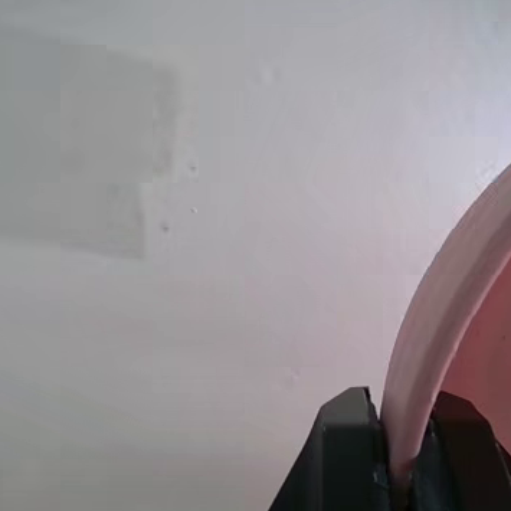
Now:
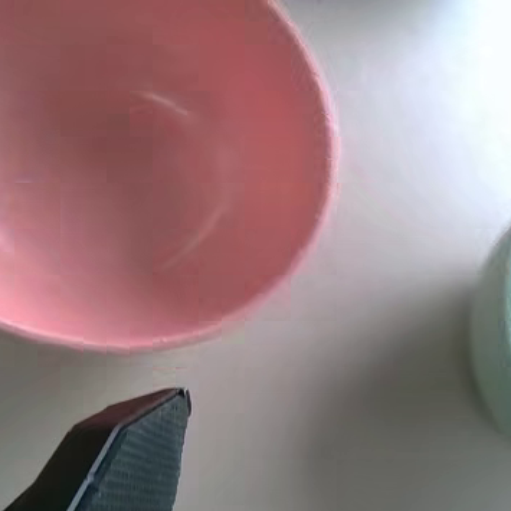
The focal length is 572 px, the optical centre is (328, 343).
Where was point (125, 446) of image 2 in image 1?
on the gripper
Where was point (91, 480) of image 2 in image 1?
on the gripper
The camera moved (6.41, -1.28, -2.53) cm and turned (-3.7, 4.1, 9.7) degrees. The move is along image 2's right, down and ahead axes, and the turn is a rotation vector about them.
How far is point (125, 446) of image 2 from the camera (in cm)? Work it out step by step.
In image 1: it moves with the camera, so can't triangulate
Depth ≈ 7.4 cm
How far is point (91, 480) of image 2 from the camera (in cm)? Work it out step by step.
In image 1: it moves with the camera, so can't triangulate
Depth ≈ 6.6 cm
